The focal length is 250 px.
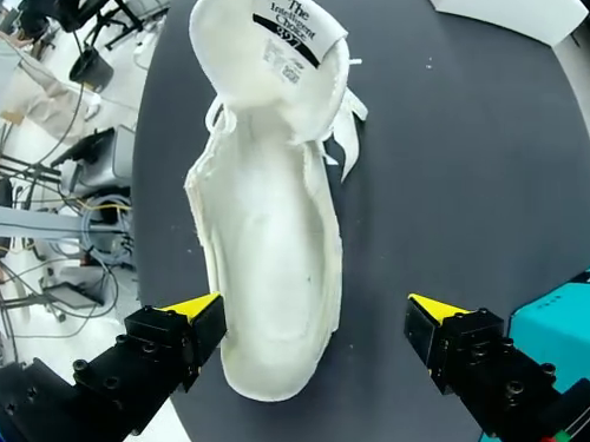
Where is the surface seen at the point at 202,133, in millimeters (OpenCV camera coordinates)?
(-96, -88, 232)

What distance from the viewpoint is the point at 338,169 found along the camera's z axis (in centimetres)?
21.4

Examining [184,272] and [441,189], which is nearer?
[441,189]

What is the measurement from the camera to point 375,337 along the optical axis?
20.4cm

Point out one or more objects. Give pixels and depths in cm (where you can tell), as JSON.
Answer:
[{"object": "black mat", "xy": [445, 145], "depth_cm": 20.6}, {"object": "shoe", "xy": [274, 239]}]

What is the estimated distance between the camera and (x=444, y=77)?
0.208 metres

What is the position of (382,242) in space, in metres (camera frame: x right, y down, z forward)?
(0.076, 0.019, 0.208)

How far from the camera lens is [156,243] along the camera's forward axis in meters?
0.233

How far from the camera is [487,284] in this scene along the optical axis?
0.635ft

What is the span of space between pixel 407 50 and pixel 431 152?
0.131m

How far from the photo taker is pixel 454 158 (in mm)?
204

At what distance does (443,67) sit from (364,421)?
409 millimetres

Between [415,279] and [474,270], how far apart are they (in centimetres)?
6.8

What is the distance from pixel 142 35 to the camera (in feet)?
3.727

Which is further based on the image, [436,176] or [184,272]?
[184,272]

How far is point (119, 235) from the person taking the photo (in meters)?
0.869

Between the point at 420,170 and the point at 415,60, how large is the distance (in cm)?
13.4
